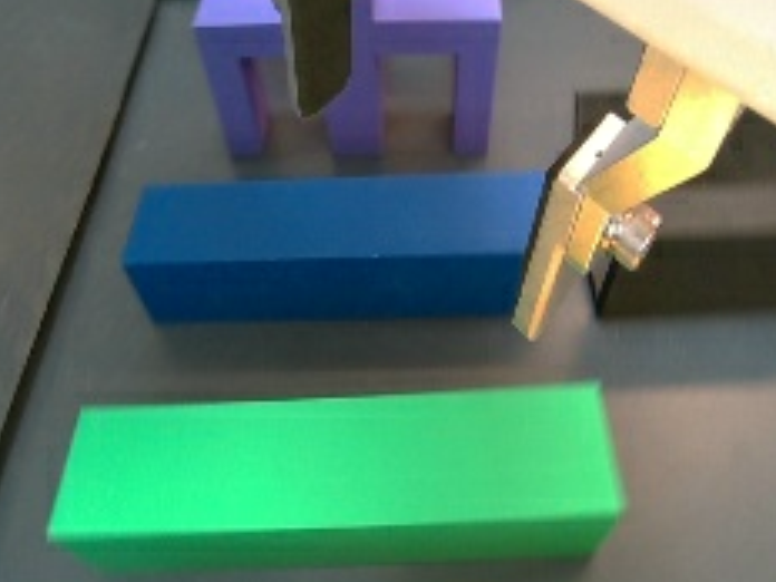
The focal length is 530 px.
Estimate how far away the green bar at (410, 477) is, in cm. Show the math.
Real size ≈ 19.6 cm
Opposite edges: (63, 494), (614, 468)
Size in the image = sqrt((614 - 63)^2 + (494 - 468)^2) = 552 px
Depth = focal length * real size / size in the image = 530 * 19.6 / 552 = 18.8 cm
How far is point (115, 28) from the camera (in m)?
0.350
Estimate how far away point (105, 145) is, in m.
0.320
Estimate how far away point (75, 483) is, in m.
0.189
